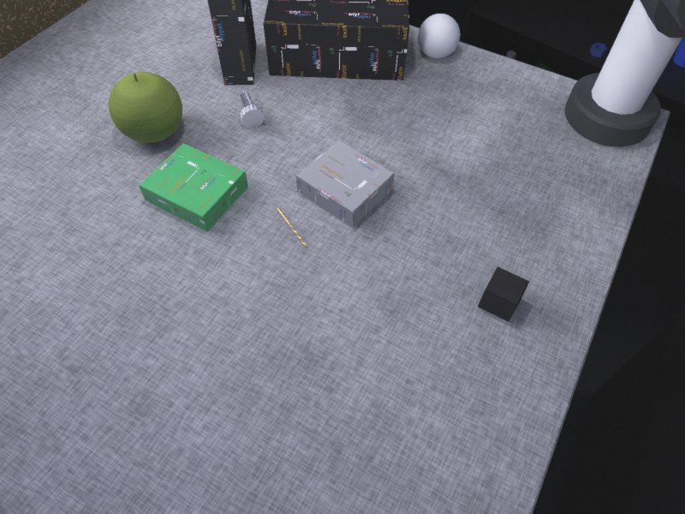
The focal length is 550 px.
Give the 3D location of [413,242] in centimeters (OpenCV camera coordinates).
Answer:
(7.6, -1.5, 58.4)

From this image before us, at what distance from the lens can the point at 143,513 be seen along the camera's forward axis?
0.431m

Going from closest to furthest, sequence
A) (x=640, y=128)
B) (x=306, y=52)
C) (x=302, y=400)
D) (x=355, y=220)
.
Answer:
(x=302, y=400) < (x=355, y=220) < (x=640, y=128) < (x=306, y=52)

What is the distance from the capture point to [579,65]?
1.928m

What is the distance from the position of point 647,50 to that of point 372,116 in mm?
312

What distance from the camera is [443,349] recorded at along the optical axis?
51.4 cm

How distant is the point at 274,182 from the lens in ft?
2.068

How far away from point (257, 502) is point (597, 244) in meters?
0.427

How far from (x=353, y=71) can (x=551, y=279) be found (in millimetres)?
377

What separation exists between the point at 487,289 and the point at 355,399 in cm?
16.0

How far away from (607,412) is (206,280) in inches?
36.47

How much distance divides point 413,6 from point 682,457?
133.3cm

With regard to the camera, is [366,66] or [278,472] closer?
[278,472]

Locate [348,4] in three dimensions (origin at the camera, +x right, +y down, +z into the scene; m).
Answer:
(0.008, -0.324, 0.701)

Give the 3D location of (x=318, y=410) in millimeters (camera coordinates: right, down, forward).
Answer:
(-21, 135, 479)

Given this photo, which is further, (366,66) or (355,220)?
(366,66)

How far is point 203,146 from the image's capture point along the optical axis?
2.172ft

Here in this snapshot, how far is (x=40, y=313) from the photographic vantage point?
531 mm

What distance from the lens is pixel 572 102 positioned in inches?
26.57

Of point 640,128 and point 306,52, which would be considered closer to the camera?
point 640,128

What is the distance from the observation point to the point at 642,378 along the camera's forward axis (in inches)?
39.41

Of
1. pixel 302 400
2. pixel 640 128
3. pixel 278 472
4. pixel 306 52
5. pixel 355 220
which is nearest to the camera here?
pixel 278 472

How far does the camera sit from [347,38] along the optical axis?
689 mm
